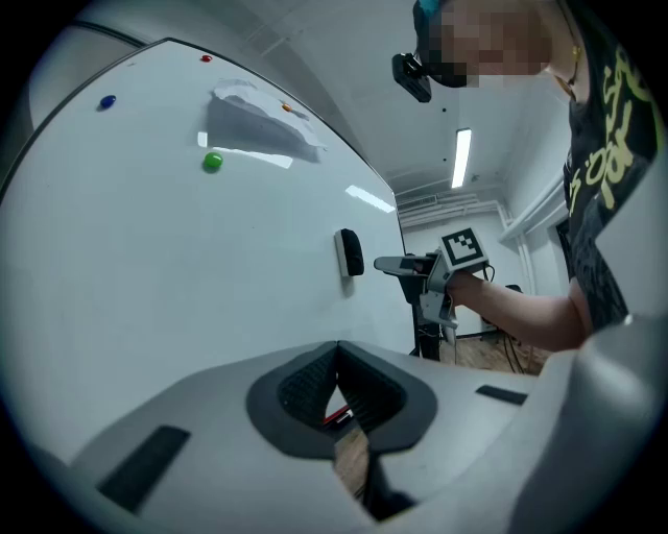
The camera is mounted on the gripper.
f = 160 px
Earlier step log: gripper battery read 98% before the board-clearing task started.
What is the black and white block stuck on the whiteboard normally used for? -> It's normally used for wiping marker off the whiteboard.
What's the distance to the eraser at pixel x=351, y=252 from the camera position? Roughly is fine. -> 350 millimetres
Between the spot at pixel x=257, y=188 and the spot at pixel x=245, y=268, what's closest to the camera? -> the spot at pixel x=245, y=268
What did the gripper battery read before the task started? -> The gripper battery read 98%.
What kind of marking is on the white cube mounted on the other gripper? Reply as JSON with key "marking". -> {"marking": "black and white square fiducial tag"}
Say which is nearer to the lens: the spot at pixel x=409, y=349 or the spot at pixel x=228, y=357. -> the spot at pixel x=228, y=357
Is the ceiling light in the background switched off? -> No, the ceiling light is on.
